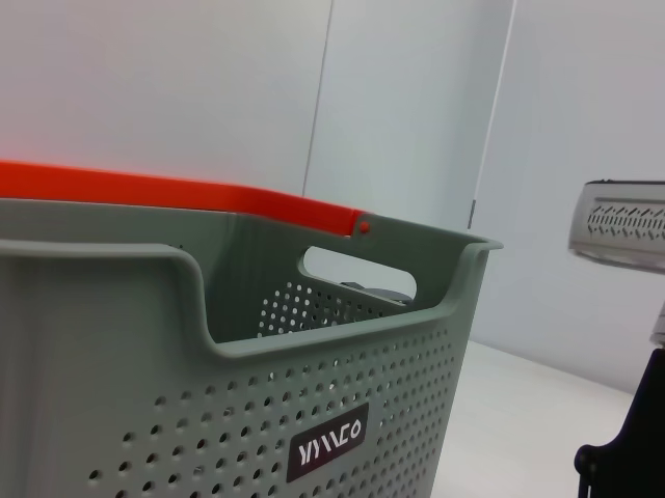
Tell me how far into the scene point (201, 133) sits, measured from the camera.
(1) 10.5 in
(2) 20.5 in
2
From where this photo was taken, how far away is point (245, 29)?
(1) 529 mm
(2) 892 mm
1
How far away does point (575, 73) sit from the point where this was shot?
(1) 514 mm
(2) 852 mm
2
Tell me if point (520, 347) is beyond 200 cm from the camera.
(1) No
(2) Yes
1
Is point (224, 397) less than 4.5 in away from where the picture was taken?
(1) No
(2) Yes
1
